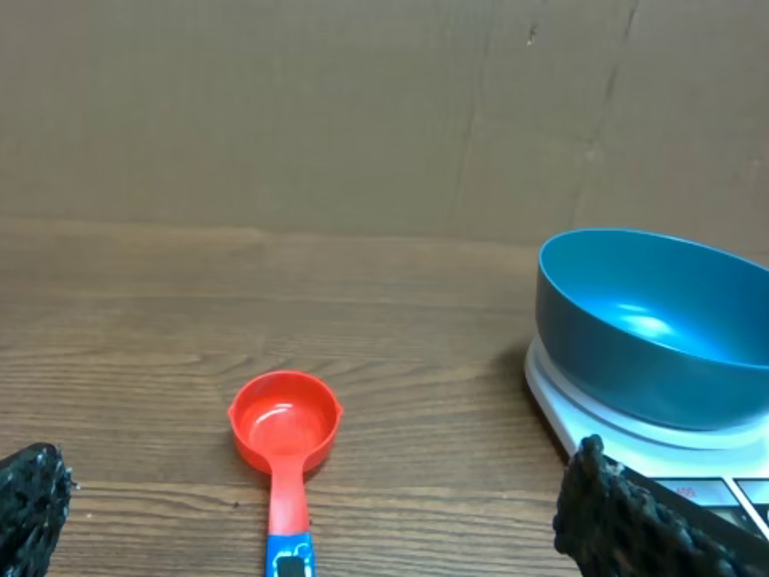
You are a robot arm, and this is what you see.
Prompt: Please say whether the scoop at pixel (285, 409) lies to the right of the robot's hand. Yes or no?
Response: no

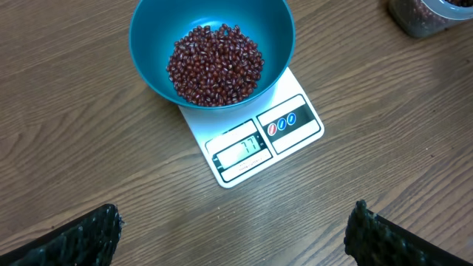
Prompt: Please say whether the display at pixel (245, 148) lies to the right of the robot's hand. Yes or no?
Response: yes

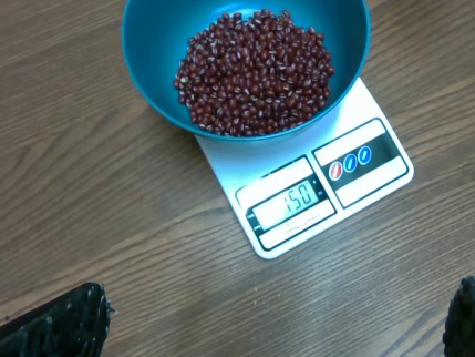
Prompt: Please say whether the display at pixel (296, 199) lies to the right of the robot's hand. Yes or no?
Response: yes

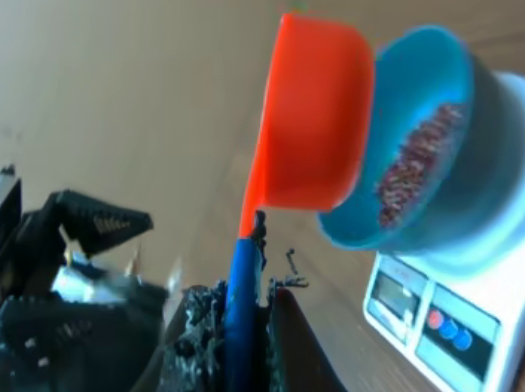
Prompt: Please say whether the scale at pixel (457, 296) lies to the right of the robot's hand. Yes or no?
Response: yes

